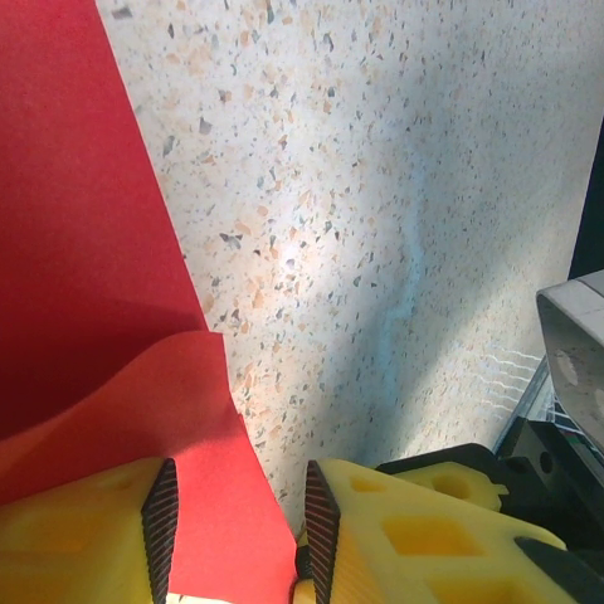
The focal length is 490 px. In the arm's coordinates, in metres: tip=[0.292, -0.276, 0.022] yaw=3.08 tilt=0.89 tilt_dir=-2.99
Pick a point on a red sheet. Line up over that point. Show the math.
Red sheet: pixel (9, 267)
Spot straight below the gripper: (196, 457)
Offset right in the picture: about -0.032 m
Offset up in the picture: about 0.046 m
Picture right, in the arm's axes = (cos(yaw), sin(yaw)) = (cos(3.08), sin(3.08)) = (-0.998, 0.062)
Picture up, in the arm's axes = (-sin(yaw), cos(yaw)) = (-0.062, -0.998)
Move = offset right * picture right + offset up * picture up = -0.032 * (-0.998, 0.062) + 0.046 * (-0.062, -0.998) = (0.029, -0.048) m
Goal = tip + move = (0.292, -0.276) + (0.029, -0.048) = (0.321, -0.324) m
Distance to move = sqrt(0.029^2 + (-0.048)^2) = 0.056 m
Lined up before the move (within 0.02 m)? 0.056 >= 0.02, so no
